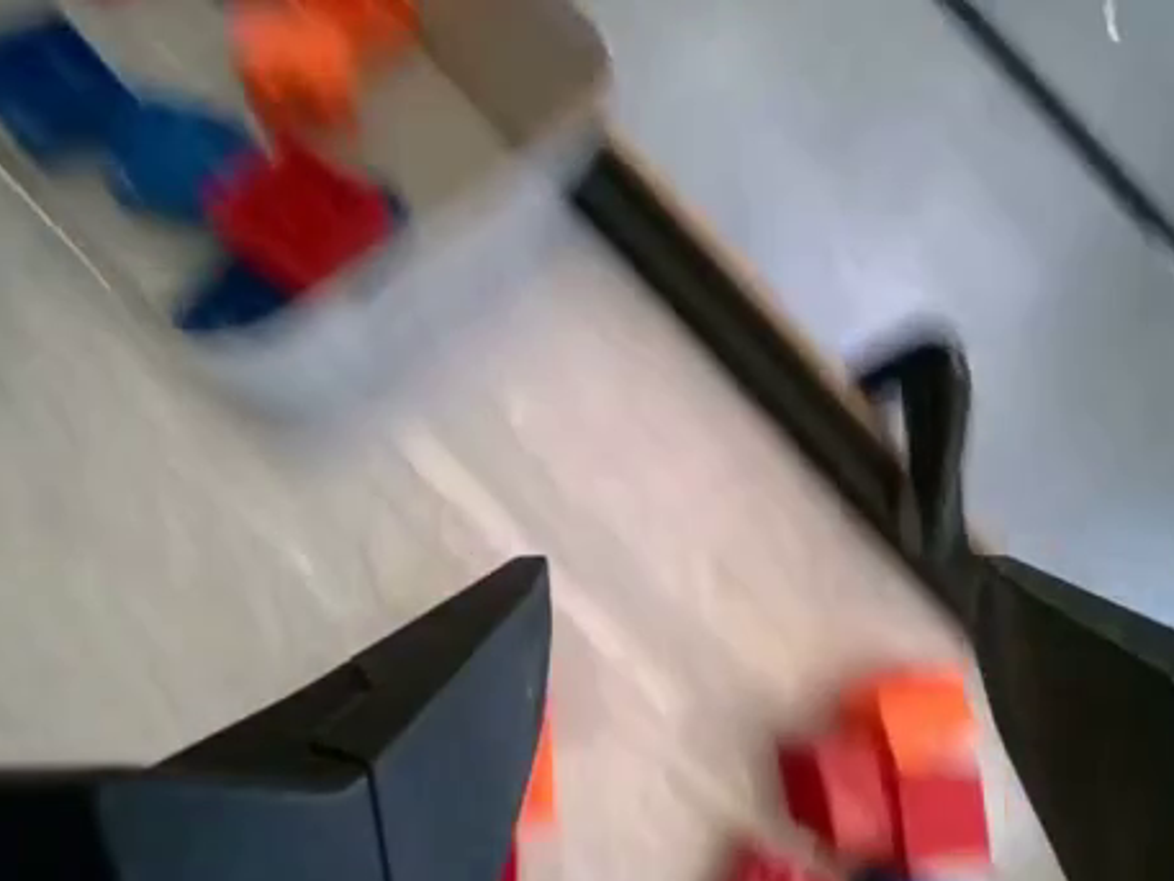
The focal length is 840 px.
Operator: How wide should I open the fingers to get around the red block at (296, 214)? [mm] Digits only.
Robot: 37
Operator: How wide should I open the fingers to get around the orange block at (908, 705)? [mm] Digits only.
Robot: 36
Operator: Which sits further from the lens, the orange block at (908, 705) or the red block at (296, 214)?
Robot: orange block
